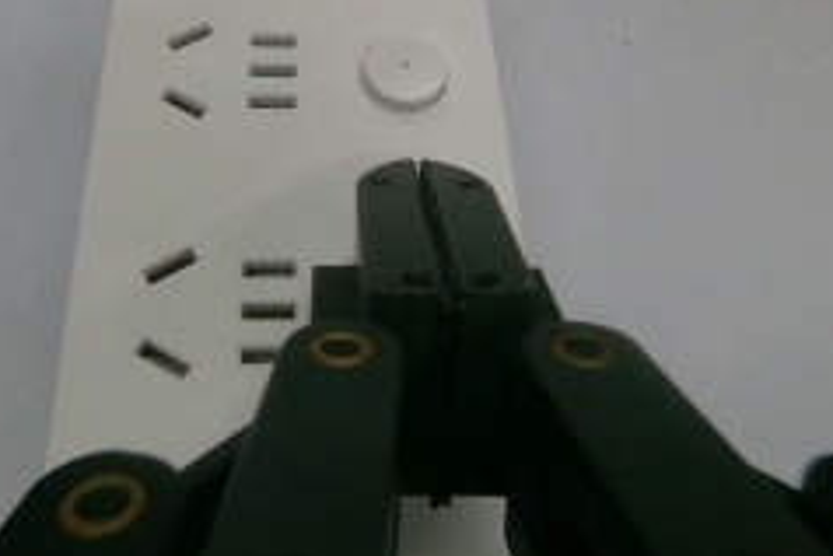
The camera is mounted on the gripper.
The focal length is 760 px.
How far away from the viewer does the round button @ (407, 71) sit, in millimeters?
127 mm

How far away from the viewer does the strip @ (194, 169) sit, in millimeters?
118 mm

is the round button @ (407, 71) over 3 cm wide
no

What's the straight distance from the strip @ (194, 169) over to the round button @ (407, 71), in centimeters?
3.9 cm

